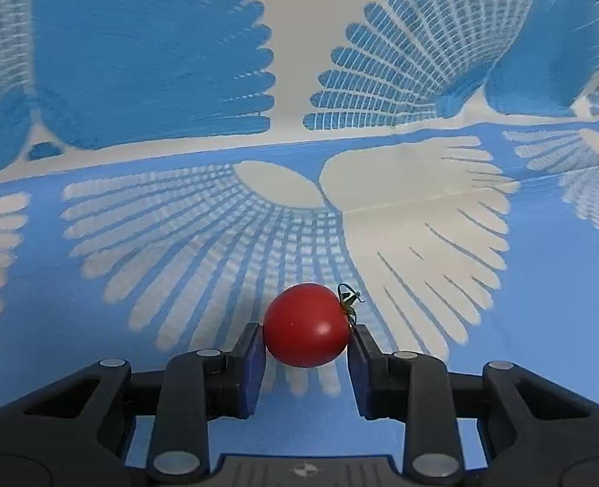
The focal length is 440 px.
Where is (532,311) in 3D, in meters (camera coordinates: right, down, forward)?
(0.134, 0.040, 0.227)

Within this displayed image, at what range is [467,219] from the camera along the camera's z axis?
0.835 feet

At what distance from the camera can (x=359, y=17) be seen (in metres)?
0.222

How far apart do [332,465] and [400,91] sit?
0.253 meters

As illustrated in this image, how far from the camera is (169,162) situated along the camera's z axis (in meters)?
0.240

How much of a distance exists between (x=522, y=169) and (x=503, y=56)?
0.275 ft

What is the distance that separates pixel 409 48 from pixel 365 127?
0.060 metres

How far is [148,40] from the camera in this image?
19.0cm

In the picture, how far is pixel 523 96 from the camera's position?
30.7 centimetres

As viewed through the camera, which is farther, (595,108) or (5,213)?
(595,108)

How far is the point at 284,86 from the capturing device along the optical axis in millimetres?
240

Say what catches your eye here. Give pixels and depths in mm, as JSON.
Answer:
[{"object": "red cherry tomato", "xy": [305, 333], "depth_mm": 137}]

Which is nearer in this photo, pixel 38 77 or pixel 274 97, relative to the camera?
pixel 38 77

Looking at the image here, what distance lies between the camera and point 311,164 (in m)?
0.259

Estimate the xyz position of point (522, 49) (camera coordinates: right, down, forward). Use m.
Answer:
(0.164, -0.141, 0.271)

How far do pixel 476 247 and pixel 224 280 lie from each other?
145 millimetres

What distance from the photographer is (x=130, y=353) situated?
18.6cm

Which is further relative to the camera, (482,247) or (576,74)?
(576,74)
